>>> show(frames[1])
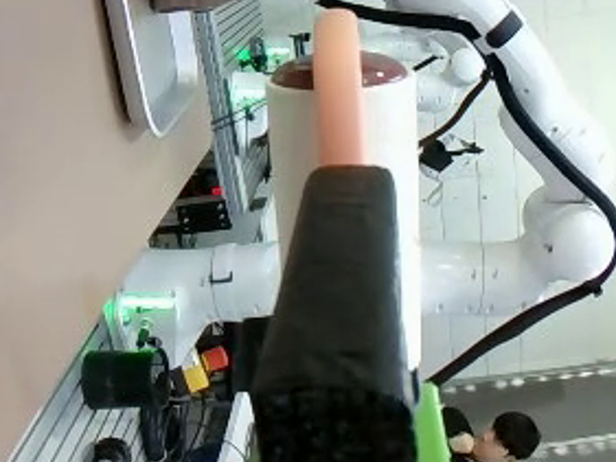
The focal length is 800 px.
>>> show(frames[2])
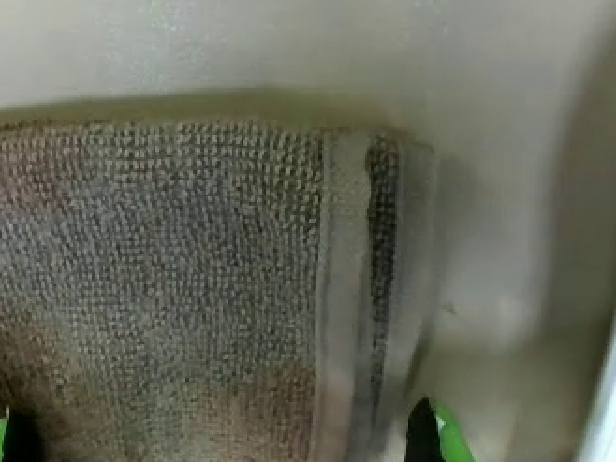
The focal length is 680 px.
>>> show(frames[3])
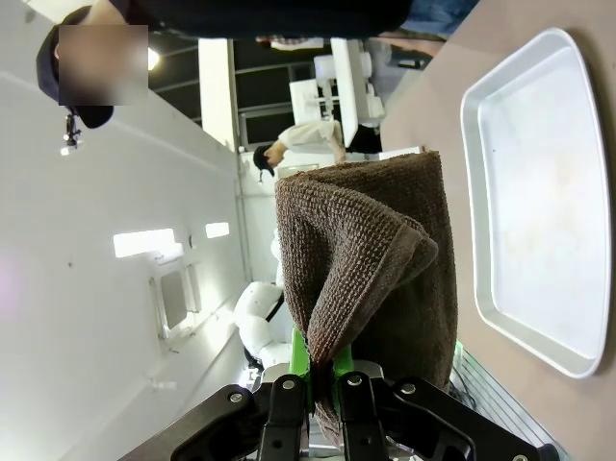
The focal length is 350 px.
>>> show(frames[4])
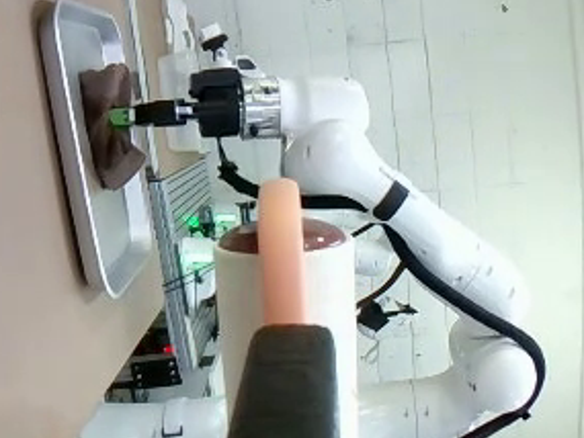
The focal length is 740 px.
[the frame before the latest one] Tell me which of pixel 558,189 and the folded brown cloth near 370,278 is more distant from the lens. I'd go with pixel 558,189.
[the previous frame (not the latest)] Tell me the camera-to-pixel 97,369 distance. 189.3 centimetres, roughly.
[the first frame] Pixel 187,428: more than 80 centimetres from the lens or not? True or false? True
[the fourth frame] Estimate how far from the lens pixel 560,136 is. It's 376.6 centimetres away.
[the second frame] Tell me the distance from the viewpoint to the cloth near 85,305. It's roughly 12.3 centimetres from the lens.
